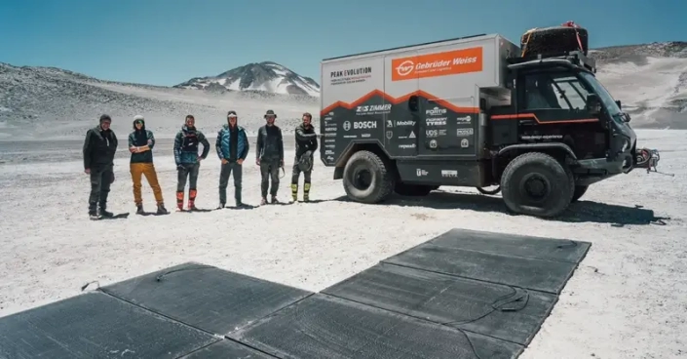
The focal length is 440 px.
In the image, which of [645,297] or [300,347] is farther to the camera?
[645,297]

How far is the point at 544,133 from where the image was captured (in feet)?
23.6

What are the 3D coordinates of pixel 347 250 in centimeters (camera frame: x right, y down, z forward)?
(5, 89, 557)

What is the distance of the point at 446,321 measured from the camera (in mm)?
3408

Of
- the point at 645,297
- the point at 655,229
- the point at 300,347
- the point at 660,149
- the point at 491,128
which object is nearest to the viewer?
the point at 300,347

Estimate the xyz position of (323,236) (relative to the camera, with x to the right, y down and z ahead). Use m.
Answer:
(-0.29, 0.81, 6.28)

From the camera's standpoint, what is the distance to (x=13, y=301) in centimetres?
405

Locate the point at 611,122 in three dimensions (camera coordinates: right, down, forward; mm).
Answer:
(3992, -849, 6602)

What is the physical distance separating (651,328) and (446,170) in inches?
192

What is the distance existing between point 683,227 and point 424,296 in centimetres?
498

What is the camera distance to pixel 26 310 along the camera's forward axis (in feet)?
12.3

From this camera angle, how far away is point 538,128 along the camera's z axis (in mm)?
7238

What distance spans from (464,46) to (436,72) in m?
0.65

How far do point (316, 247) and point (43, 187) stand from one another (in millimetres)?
9423

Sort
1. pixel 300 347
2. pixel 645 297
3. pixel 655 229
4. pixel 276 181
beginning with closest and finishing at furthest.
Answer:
1. pixel 300 347
2. pixel 645 297
3. pixel 655 229
4. pixel 276 181

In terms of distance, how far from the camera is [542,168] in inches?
275

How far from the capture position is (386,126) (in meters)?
8.62

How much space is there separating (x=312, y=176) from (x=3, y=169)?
10926 millimetres

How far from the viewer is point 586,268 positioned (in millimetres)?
4684

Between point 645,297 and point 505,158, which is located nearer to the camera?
point 645,297

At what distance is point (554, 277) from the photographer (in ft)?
14.3

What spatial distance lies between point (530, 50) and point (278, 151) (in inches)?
201

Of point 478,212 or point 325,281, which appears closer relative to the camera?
point 325,281
